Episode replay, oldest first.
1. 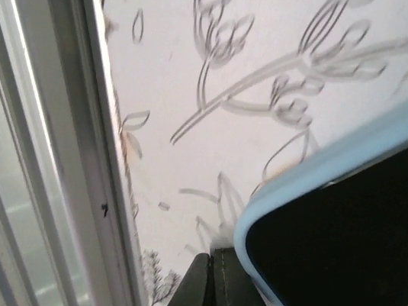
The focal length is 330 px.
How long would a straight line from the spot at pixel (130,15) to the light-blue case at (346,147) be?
5.7 cm.
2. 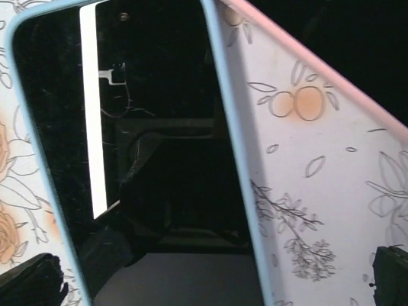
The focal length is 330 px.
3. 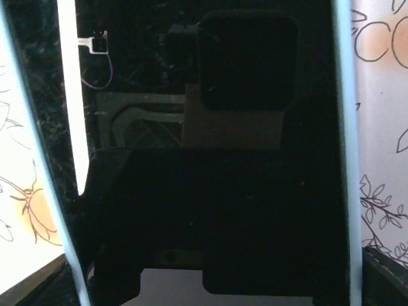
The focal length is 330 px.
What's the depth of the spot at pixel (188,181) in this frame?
8.7 cm.
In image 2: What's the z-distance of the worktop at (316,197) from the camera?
12.7 cm.
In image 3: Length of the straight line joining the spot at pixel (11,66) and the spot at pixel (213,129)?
5.5 cm.
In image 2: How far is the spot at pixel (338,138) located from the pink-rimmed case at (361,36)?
3.7 cm.
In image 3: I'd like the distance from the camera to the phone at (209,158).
8.6 cm.
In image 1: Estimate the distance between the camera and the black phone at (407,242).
6.4 cm.
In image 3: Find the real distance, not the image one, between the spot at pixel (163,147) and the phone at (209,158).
1.3 cm.
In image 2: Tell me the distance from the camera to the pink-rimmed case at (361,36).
11.0 cm.
